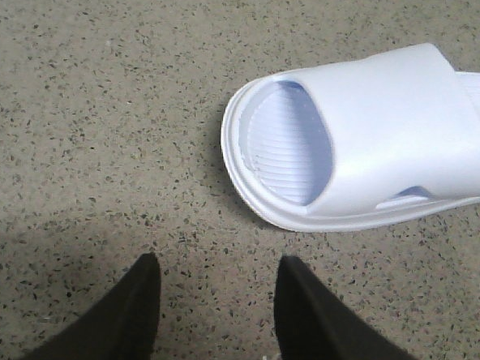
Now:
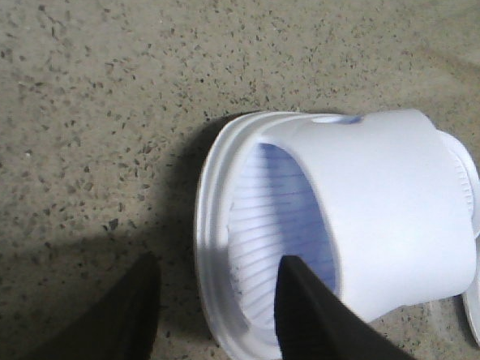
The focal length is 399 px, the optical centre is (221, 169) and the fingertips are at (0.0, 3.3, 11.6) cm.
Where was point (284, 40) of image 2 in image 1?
[317, 30]
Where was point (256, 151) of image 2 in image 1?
[276, 87]
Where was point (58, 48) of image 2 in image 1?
[146, 49]
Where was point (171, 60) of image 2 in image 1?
[219, 50]
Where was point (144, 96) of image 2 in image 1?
[200, 72]
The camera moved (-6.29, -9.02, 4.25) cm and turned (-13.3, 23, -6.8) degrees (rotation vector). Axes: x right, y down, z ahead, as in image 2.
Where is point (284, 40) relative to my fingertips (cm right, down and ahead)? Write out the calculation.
Same point in image 1: (317, 30)
Lens distortion: small
Without the rotation = (317, 30) rotated by (13.3, -23, 6.8) degrees = (179, -77)
Parallax in y = -77 - 40 = -117 px
Pixels from centre = -77 - 169 = -246 px
Depth = (focal length × move down - pixels from centre × move ahead) / parallax = (399 × (-9.02) - (-246) × 4.25) / (-117) = (-3598.98 - (-1045.5)) / (-117) = -2553.48 / (-117) = 21.8 cm
Right of the camera = (x - centre x) × depth / focal length = (284 - 221) × 21.8 / 399 = 3.4 cm
Down from the camera = (y - centre y) × depth / focal length = (40 - 169) × 21.8 / 399 = -7.0 cm
Offset = (right, down, depth) - fingertips = (3.4, -7.0, 21.8) - (0.0, 3.3, 11.6) = (3.4, -10.3, 10.2) cm
Between the fingers? no
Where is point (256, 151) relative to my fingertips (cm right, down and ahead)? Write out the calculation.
Same point in image 1: (276, 87)
Lens distortion: small
Without the rotation = (276, 87) rotated by (13.3, -23, 6.8) degrees = (127, -22)
Parallax in y = -22 - 151 = -173 px
Pixels from centre = -22 - 169 = -191 px
Depth = (focal length × move down - pixels from centre × move ahead) / parallax = (399 × (-9.02) - (-191) × 4.25) / (-173) = (-3598.98 - (-811.75)) / (-173) = -2787.23 / (-173) = 16.1 cm
Right of the camera = (x - centre x) × depth / focal length = (256 - 221) × 16.1 / 399 = 1.4 cm
Down from the camera = (y - centre y) × depth / focal length = (151 - 169) × 16.1 / 399 = -0.7 cm
Offset = (right, down, depth) - fingertips = (1.4, -0.7, 16.1) - (0.0, 3.3, 11.6) = (1.4, -4.0, 4.5) cm
Between the fingers? no
